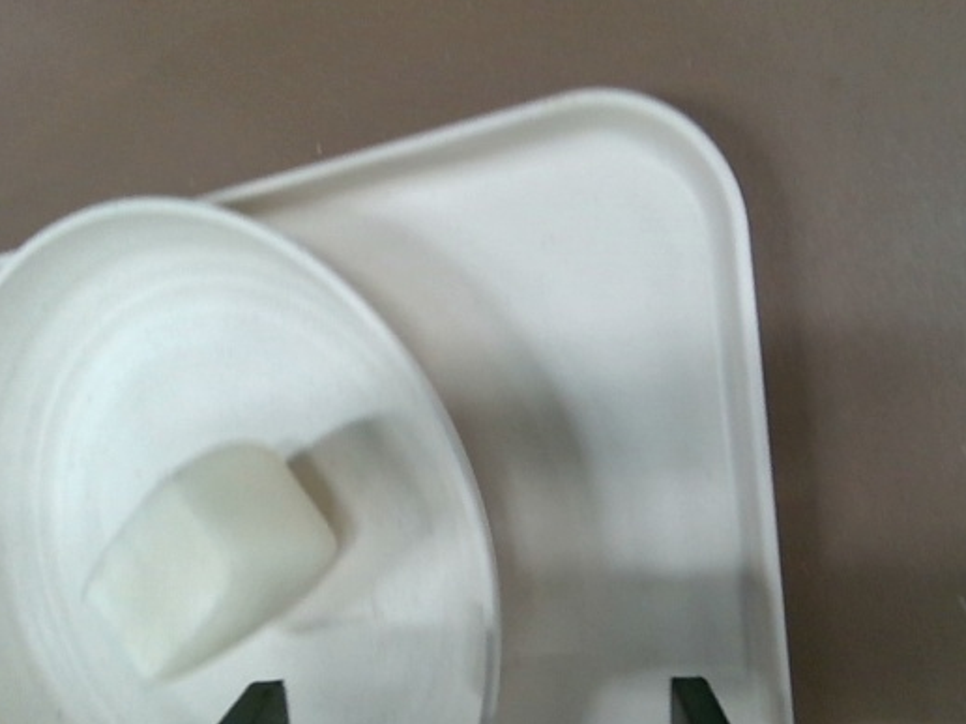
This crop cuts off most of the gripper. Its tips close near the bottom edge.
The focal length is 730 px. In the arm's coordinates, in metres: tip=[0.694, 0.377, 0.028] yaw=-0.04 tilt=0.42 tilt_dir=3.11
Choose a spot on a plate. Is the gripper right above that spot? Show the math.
Plate: at (90, 395)
Where the gripper would land: (524, 655)
Error right in the picture ≈ -0.143 m
Error up in the picture ≈ 0.065 m
Picture right, in the arm's axes = (cos(yaw), sin(yaw)) = (cos(-0.04), sin(-0.04)) = (0.999, -0.040)
Picture up, in the arm's axes = (-sin(yaw), cos(yaw)) = (0.040, 0.999)
Move = error right × picture right + error up × picture up = -0.143 × (0.999, -0.040) + 0.065 × (0.040, 0.999) = (-0.140, 0.071) m
New position = tip + move = (0.694, 0.377) + (-0.140, 0.071) = (0.554, 0.448) m
Distance to move = √((-0.140)² + 0.071²) = 0.157 m
Lined up (within 0.02 m)? 0.157 ≥ 0.02, so no
